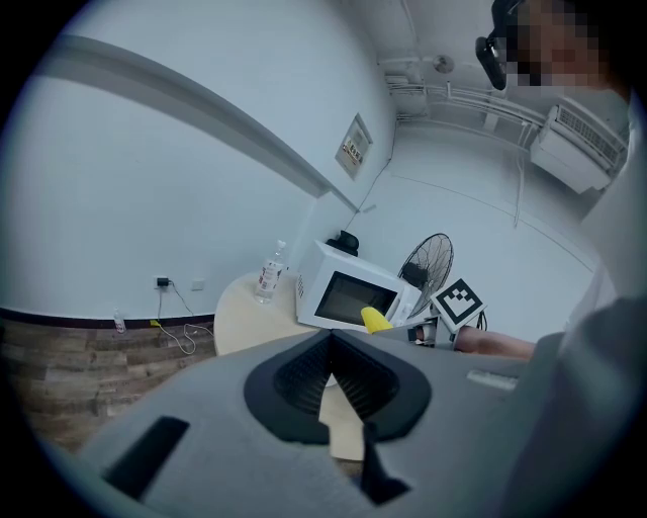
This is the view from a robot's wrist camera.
Query: Could you estimate how far the corn cob located at (374, 321) is from the camera?
A. 15 cm
B. 51 cm
C. 8 cm
D. 28 cm
Result: D
Query: camera to the spot at (236, 310) distance pls
A. 20 cm
B. 169 cm
C. 41 cm
D. 83 cm
Result: C
Query: Check: the spot at (291, 162) nearer than 170 cm to camera?
A. No
B. Yes
Result: B
